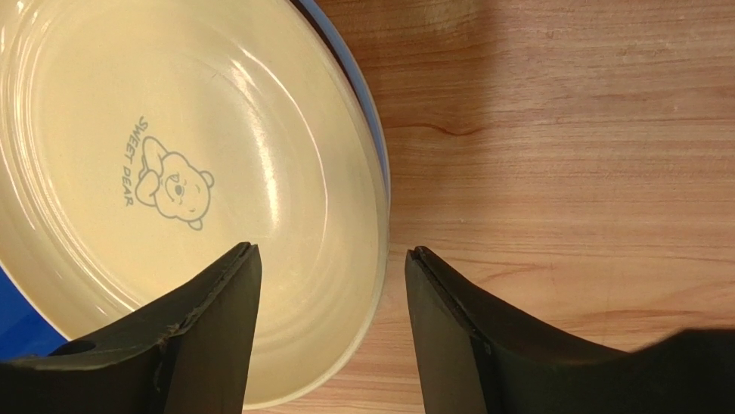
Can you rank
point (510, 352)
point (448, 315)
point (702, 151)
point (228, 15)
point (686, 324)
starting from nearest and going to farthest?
point (510, 352), point (448, 315), point (228, 15), point (702, 151), point (686, 324)

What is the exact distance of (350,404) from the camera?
0.875ft

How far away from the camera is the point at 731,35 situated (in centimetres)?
16.8

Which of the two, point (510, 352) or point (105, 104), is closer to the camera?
point (510, 352)

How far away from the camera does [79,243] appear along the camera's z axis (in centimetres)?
22.4

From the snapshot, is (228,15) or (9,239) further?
(9,239)

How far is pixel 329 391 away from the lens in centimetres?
26.6

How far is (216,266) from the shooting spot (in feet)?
0.399

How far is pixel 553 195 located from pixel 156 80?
16.3cm

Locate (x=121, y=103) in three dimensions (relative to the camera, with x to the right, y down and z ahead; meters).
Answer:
(-0.100, -0.042, 0.190)

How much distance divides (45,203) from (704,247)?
28.2 centimetres

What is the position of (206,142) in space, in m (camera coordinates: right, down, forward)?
(-0.064, -0.026, 0.190)

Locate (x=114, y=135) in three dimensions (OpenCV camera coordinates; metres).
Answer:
(-0.107, -0.030, 0.197)

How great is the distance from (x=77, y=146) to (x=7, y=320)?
0.161 metres

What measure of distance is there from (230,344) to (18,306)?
0.249m

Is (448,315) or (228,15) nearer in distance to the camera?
(448,315)

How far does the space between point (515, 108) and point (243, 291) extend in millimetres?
124

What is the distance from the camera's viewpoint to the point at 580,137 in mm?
189

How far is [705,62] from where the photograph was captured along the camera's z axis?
0.173 m

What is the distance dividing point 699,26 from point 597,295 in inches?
4.28

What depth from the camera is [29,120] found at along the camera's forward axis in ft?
0.650

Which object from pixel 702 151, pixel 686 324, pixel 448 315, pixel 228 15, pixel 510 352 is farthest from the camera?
pixel 686 324

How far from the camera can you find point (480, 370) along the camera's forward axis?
0.239 ft
